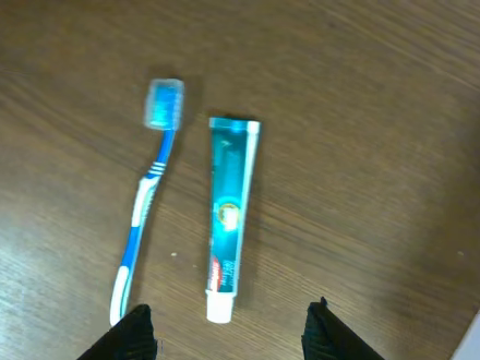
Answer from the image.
> Should I tell a person facing the camera to turn to their left from the teal toothpaste tube at [231, 207] to find the blue toothbrush at [150, 196]?
no
> After img = np.fliplr(img), which side of the teal toothpaste tube at [231, 207] is the blue toothbrush at [150, 196] on, left or right?
right
